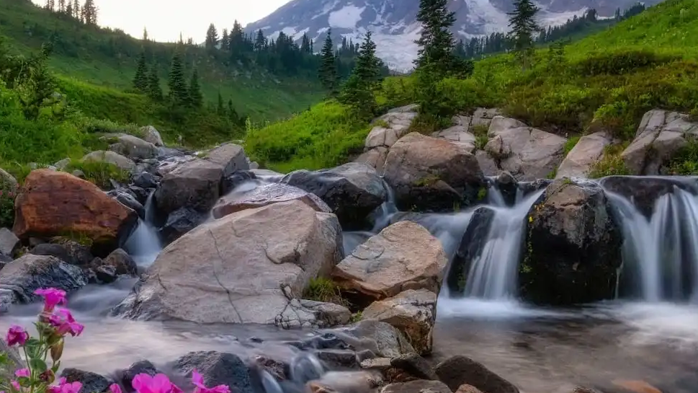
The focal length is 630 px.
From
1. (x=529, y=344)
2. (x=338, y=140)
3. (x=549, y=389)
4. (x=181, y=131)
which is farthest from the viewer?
(x=181, y=131)

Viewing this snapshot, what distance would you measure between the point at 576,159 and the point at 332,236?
983 cm

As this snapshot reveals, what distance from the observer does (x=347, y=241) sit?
13.9 metres

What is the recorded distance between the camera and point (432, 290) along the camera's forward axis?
10417 millimetres

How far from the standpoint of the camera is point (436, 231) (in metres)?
14.3

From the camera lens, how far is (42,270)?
9.92m

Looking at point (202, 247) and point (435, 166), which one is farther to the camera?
point (435, 166)

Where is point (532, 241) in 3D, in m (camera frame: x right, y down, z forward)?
(3.42, 0.89, 12.25)

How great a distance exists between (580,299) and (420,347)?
4923 millimetres

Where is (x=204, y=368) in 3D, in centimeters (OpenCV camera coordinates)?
(-149, 176, 625)

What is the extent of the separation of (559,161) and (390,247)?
391 inches

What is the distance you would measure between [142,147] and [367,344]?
19.9m

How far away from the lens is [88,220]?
1186 centimetres

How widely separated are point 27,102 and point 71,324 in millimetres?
19614

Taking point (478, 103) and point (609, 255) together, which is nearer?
point (609, 255)

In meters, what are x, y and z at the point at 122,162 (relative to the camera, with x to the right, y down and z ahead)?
(-6.94, -1.01, 18.85)

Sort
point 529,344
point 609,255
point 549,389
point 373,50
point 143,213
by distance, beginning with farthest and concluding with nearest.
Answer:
point 373,50 > point 143,213 > point 609,255 > point 529,344 > point 549,389

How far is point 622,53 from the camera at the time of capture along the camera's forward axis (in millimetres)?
25988

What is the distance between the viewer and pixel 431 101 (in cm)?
2386

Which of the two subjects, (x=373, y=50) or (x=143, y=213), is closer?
(x=143, y=213)

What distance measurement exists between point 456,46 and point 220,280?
23551mm

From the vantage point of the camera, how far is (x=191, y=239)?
33.9 feet

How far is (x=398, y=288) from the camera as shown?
10.1 meters
